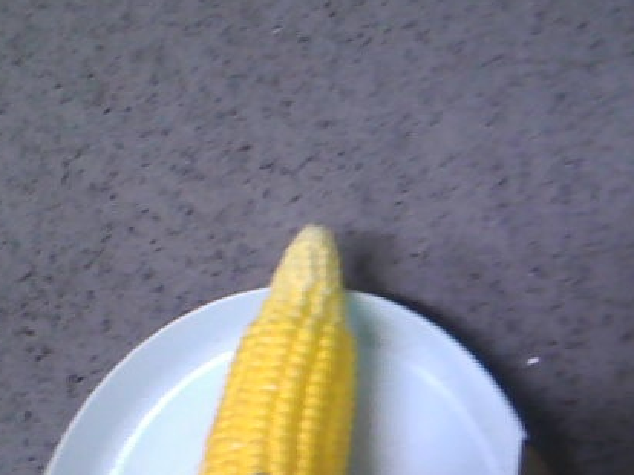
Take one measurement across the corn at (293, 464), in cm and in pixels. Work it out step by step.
Real size: about 4.2 cm
Edge pixels: (205, 453), (344, 471)
Apparent size = sqrt((344 - 205)^2 + (471 - 453)^2) = 140 px
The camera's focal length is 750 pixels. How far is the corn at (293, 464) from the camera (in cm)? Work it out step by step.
Depth = focal length * real size / apparent size = 750 * 4.2 / 140 = 22.5 cm
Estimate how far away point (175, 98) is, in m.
0.320
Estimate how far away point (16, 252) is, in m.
0.322
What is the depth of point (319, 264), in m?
0.240
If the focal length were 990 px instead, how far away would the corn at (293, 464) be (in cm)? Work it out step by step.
Depth = focal length * real size / apparent size = 990 * 4.2 / 140 = 29.7 cm
